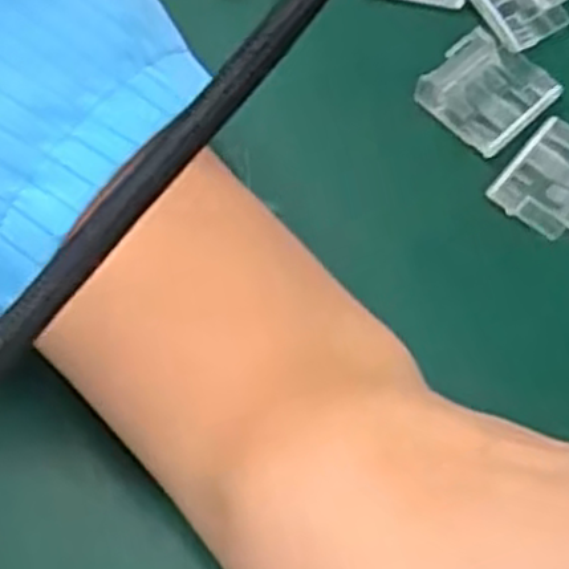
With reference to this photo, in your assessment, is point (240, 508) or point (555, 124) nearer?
point (240, 508)

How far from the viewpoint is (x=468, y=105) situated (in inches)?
9.61

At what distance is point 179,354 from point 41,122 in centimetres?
4.7

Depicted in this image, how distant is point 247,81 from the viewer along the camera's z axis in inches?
5.44

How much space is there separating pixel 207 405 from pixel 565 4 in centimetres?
16.2

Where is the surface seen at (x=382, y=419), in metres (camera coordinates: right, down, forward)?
(0.016, 0.022, 0.162)

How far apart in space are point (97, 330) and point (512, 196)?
112 millimetres

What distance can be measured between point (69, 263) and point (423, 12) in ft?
0.516

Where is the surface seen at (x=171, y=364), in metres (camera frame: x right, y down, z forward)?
(-0.019, 0.013, 0.165)

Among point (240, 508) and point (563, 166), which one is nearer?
point (240, 508)

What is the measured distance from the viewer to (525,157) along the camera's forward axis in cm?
23.7

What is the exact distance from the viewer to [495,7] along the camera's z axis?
253 millimetres

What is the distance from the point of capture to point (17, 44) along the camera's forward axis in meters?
0.176

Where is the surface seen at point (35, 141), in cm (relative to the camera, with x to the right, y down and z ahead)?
(-4.3, -2.5, 17.0)

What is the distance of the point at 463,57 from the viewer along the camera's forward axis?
24.3 cm

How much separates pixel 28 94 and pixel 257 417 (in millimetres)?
69

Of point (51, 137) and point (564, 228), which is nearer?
point (51, 137)

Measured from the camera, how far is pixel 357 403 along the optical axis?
0.163m

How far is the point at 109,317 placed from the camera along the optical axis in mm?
168

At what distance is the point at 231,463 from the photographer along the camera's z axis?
16.0 cm
